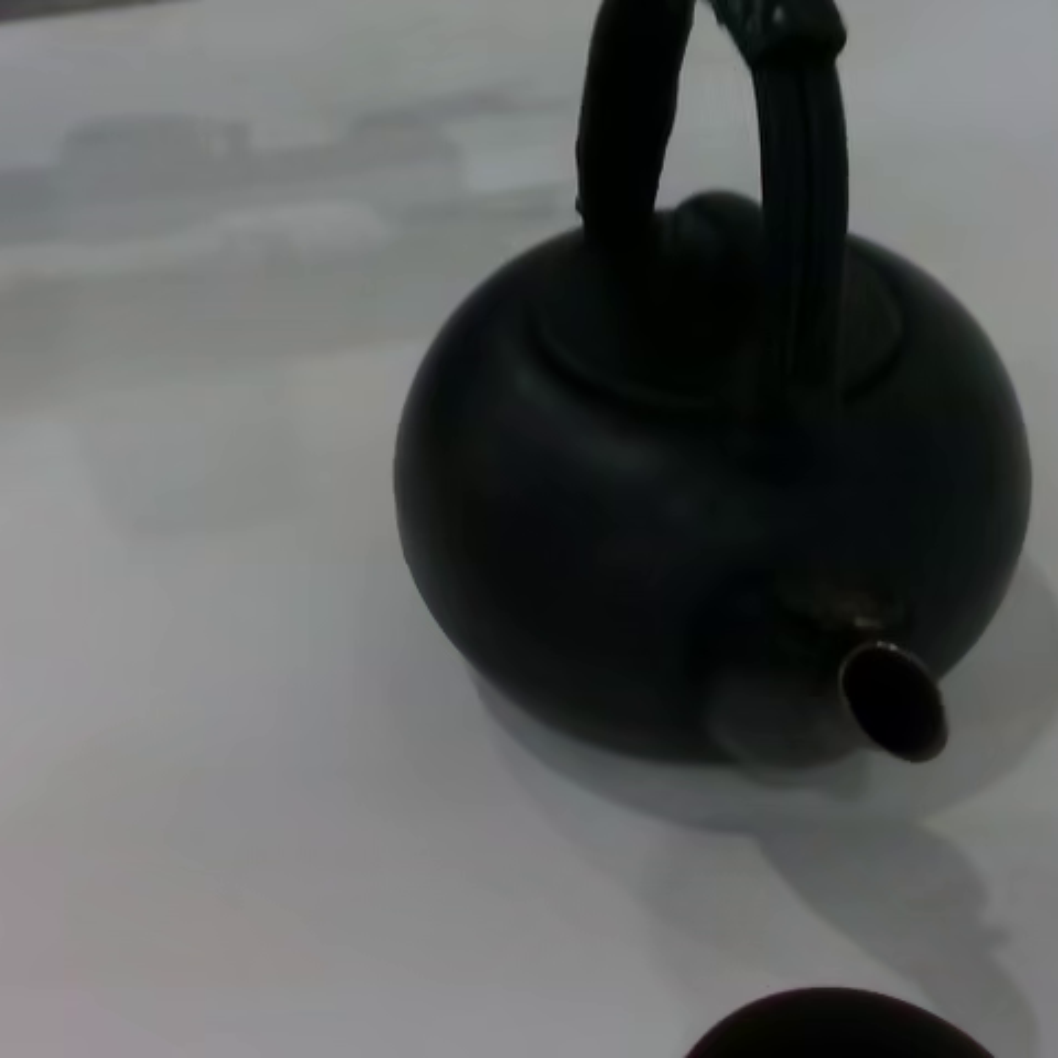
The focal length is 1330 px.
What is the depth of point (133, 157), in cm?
52.3
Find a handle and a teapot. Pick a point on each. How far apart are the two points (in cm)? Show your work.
Handle: pixel (787, 38), depth ≈ 20.7 cm
Teapot: pixel (715, 461), depth ≈ 23.9 cm
Difference in the image plane ≈ 6.3 cm
Depth difference = 23.9 − 20.7 = 3.2 cm
Total distance = √(difference in the image plane² + depth difference²) = √(6.3² + 3.2²) = 7.1 cm
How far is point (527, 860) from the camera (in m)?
0.278
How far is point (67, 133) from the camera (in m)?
0.540
